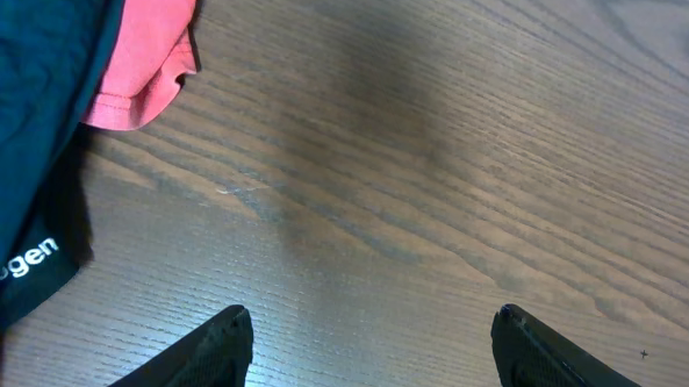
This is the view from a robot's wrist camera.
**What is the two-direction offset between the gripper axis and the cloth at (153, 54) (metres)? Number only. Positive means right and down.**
(-0.119, -0.050)

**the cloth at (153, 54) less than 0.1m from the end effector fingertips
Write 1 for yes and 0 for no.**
0

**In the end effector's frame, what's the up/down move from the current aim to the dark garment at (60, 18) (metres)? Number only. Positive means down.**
-0.069

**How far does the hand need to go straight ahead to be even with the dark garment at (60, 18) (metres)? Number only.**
0.118

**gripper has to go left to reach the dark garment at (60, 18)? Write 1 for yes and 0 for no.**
1

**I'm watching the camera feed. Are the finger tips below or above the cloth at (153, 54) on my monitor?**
below

